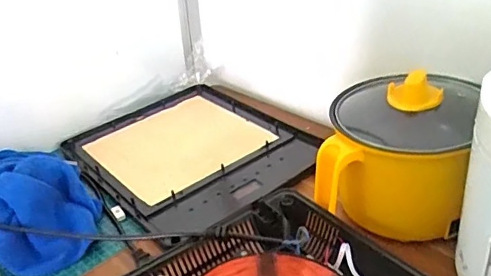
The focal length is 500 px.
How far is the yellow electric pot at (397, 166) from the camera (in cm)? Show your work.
Edge pixels: (414, 70), (413, 241)
Physical size ≈ 18.4 cm
Size in pixels = √((414 − 413)² + (241 − 70)²) = 171 px
Distance = focal length × physical size / size in pixels = 500 × 18.4 / 171 = 53.8 cm
